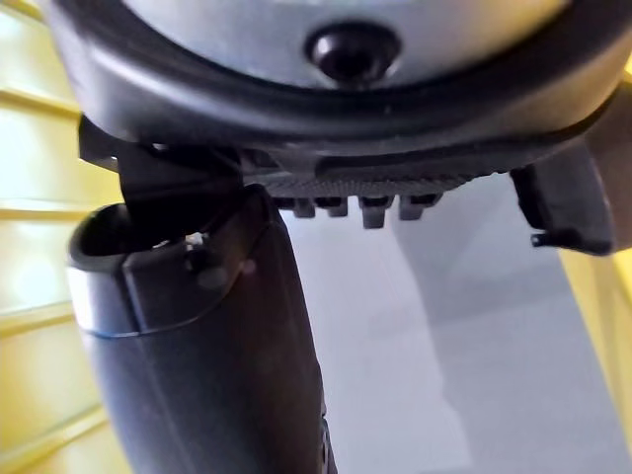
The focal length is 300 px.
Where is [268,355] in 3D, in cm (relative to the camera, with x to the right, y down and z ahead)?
(-1.2, 2.6, 6.7)

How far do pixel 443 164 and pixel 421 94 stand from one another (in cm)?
1.8

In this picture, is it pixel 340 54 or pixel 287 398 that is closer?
pixel 340 54

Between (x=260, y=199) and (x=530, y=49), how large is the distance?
5.6 centimetres

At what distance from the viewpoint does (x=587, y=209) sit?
0.277ft

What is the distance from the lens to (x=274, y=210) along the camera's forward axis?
0.07 meters

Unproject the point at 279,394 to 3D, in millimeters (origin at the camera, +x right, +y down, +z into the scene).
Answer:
(-10, 36, 71)

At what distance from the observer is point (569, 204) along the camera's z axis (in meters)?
0.09

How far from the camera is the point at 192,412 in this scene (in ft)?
0.20

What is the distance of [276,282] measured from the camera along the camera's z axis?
0.07 metres

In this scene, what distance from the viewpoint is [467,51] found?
0.05m

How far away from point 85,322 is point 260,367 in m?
0.04

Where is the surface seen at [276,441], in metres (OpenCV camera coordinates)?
(-0.011, 0.048, 0.071)

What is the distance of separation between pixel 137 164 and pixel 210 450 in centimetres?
6.2

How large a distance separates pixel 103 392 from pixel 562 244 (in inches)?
5.07

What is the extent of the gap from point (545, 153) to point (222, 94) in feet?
0.21

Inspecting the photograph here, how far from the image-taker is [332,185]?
7.7 centimetres

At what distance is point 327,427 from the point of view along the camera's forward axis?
0.10 metres

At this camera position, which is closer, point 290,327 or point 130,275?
point 130,275

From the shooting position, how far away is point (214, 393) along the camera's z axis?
0.200ft

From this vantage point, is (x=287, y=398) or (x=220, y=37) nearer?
(x=220, y=37)
